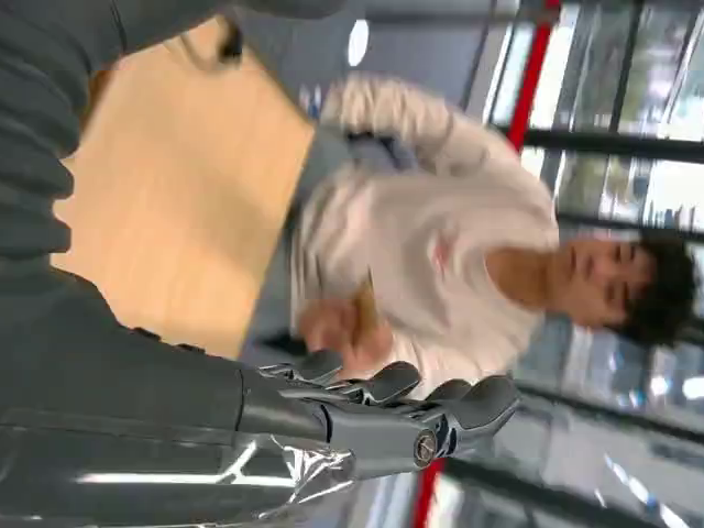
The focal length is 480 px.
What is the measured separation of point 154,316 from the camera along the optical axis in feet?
1.760

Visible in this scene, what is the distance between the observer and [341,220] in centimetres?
101.9

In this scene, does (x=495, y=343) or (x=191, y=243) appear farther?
(x=495, y=343)

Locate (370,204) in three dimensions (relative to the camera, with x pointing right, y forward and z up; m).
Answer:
(0.042, 1.036, 0.130)

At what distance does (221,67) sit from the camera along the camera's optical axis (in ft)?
1.775

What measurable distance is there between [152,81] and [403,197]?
64.1 centimetres

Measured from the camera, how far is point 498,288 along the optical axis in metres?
0.953

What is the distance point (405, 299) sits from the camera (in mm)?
1002

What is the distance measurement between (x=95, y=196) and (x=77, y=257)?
0.058m

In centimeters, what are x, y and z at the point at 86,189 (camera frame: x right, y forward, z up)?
(-23.5, 44.2, 6.6)

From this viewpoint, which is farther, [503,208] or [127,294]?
[503,208]

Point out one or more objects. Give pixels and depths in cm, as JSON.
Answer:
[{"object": "person", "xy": [442, 276], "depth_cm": 98.1}]

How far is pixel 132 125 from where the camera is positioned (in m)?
0.464

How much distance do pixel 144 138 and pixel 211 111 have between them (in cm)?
9.4

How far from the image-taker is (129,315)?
0.508m

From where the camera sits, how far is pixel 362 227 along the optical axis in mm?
1025

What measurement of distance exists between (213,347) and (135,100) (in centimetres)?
31.7
